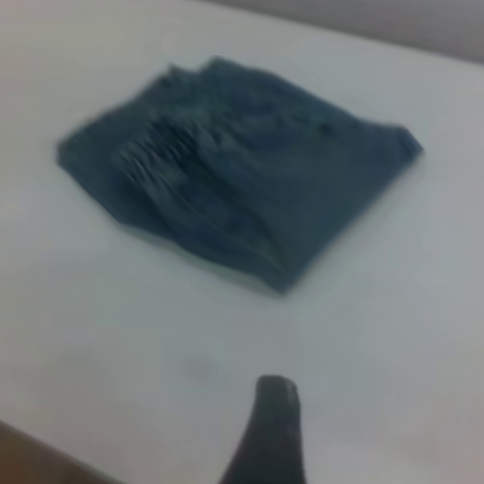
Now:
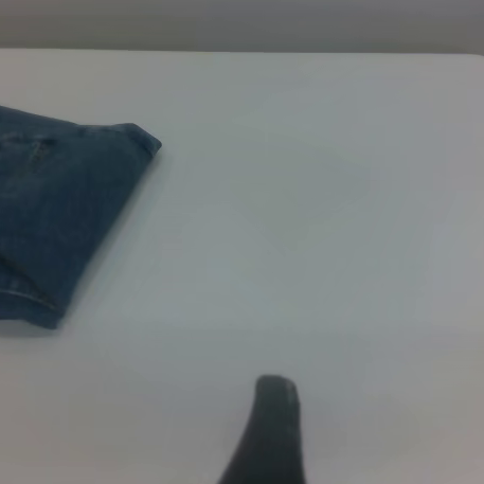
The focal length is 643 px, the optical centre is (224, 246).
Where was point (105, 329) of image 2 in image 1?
[326, 311]
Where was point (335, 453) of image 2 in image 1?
out of view
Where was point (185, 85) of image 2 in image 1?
[465, 99]
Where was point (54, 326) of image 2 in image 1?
[282, 292]
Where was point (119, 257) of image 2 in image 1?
[355, 250]
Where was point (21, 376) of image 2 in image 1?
[247, 326]
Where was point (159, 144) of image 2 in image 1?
[422, 152]
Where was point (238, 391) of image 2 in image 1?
[436, 411]
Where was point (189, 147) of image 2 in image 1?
[451, 163]
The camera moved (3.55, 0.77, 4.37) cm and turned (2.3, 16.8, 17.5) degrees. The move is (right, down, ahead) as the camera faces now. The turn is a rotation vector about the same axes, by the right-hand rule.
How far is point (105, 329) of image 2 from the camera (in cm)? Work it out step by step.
Same point in image 1: (326, 311)
Lens distortion: small
Corrected for the turn = (326, 311) rotated by (-2.3, -16.8, -17.5) degrees = (158, 331)
Parallax in x = 158 − 105 = 53 px
Pixels from centre = 158 − 224 = -66 px
Depth = (focal length × move right − pixels from centre × move ahead) / parallax = (643 × 3.55 − (-66) × 4.37) / 53 = (2282.65 − (-288.42)) / 53 = 2571.07 / 53 = 48.5 cm
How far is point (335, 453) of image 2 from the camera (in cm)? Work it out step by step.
Same point in image 1: out of view, so can't triangulate
Depth by eye ≈ 43.1 cm
